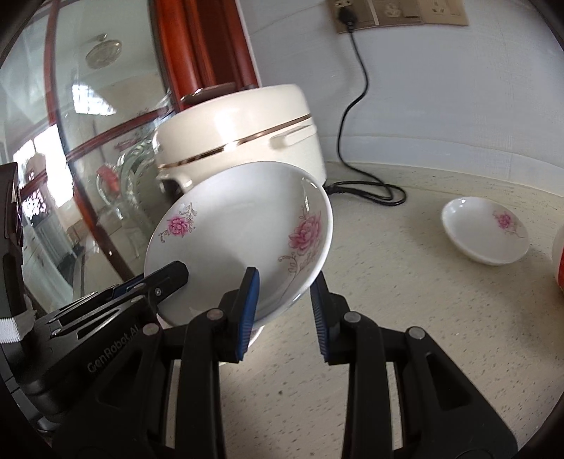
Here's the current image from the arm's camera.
I want to know how far the point at column 375, row 119 is from the camera.
A. 35.1 cm
B. 17.2 cm
Answer: A
Is the gap between the camera and the point at column 381, row 131 smaller than 70 cm?
A. Yes
B. No
Answer: A
The point at column 132, row 237 to the point at column 245, row 102, how far?
A. 140.2 cm
B. 66.8 cm
C. 96.7 cm
D. 203.1 cm
Answer: B
Hey, which is nearer the camera, the point at column 410, row 191 or the point at column 132, row 237?
A. the point at column 132, row 237
B. the point at column 410, row 191
Answer: B
Estimate depth: the point at column 279, row 263.
A. 14.9 cm
B. 23.8 cm
C. 9.4 cm
Answer: A
please estimate depth for the point at column 175, row 94
A. 40.3 cm
B. 77.1 cm
Answer: A
Using depth, how far is the point at column 381, row 131 from the point at column 279, row 263?
A. 34.4 cm
B. 64.5 cm
Answer: A
